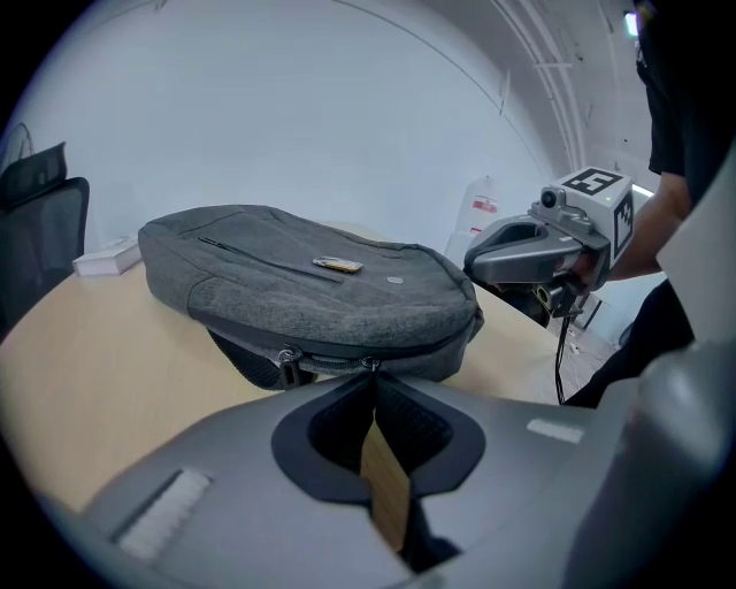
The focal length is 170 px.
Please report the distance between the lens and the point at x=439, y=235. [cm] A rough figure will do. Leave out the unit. 128
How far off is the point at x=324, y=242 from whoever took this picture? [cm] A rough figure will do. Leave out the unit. 30
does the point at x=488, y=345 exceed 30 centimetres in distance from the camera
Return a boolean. False
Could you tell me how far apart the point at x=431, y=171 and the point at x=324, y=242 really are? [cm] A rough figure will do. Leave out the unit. 108
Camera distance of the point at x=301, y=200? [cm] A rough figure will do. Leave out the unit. 77
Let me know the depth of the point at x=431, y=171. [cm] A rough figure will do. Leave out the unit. 97
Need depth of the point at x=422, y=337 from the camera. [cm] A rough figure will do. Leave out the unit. 12
